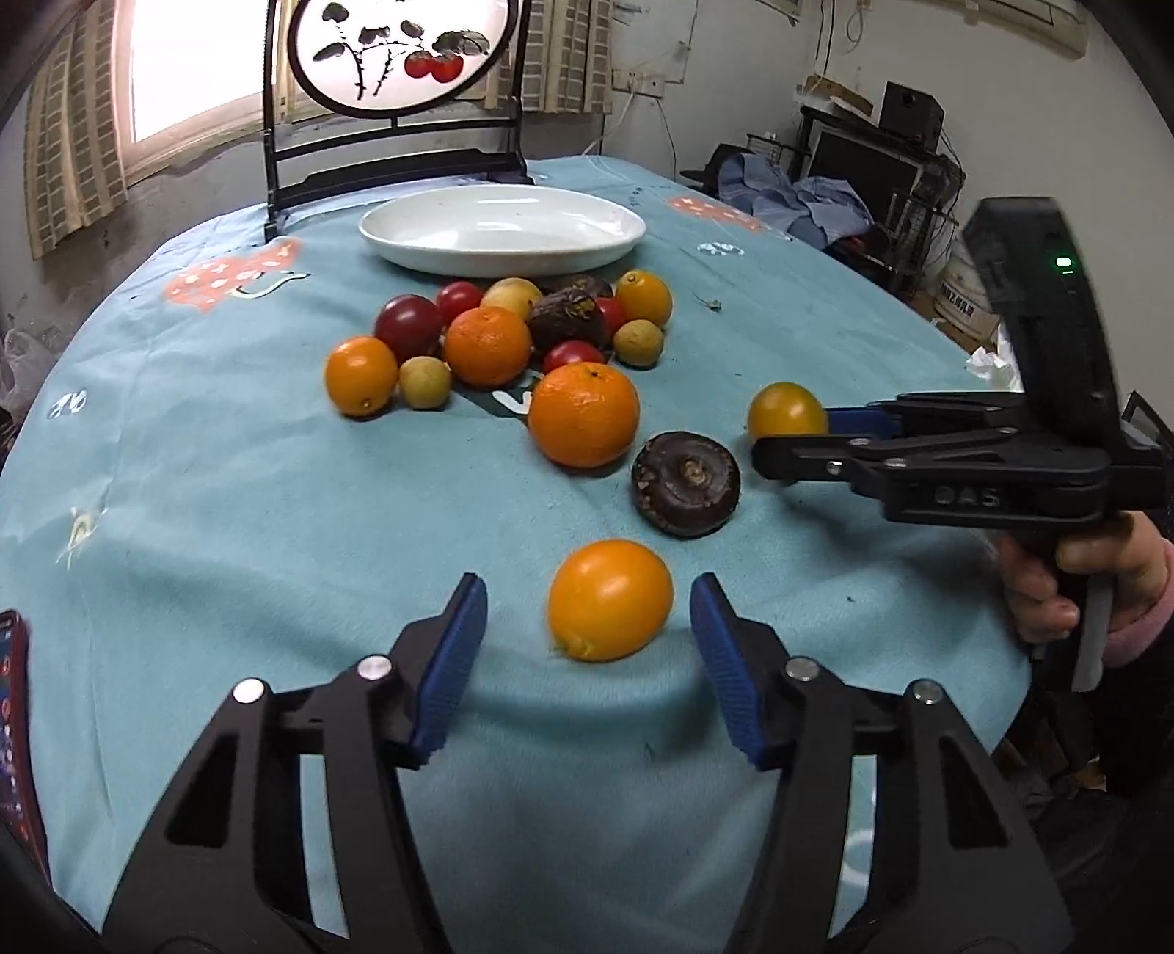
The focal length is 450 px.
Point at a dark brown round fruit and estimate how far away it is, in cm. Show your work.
Location: (687, 481)
Edges: (635, 459), (734, 509)
Size in pixels = √((734 − 635)² + (509 − 459)²) = 111 px
Actual size ≈ 4.3 cm
Distance = focal length × actual size / size in pixels = 450 × 4.3 / 111 = 17.4 cm
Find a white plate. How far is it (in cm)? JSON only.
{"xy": [454, 230], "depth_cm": 38.5}
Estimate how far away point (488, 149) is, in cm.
99.2
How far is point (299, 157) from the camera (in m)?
0.751
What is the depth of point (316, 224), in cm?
39.6
